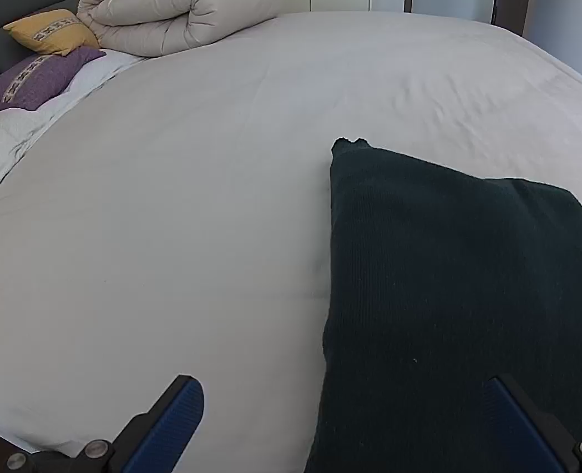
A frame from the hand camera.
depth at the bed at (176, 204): 368 mm.
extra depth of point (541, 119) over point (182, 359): 210 mm.
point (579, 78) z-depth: 628 mm.
